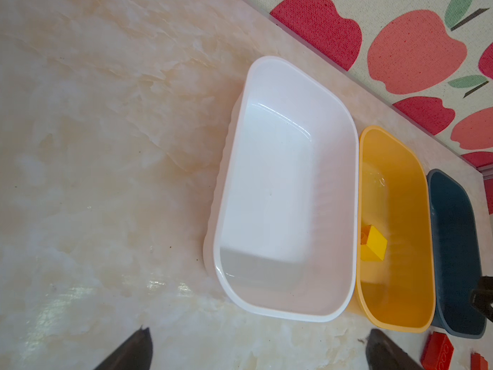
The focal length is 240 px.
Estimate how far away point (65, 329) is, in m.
0.18
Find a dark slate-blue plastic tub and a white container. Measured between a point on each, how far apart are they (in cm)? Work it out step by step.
Dark slate-blue plastic tub: pixel (453, 225), depth ~ 46.7 cm
White container: pixel (278, 250), depth ~ 28.7 cm
Gap in the image plane ~ 35.8 cm
Depth gap = 46.7 - 28.7 = 18.0 cm
Straight-line distance = sqrt(gap in the image plane**2 + depth gap**2) = sqrt(35.8**2 + 18.0**2) = 40.1 cm
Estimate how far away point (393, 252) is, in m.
0.39
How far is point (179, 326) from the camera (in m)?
0.22
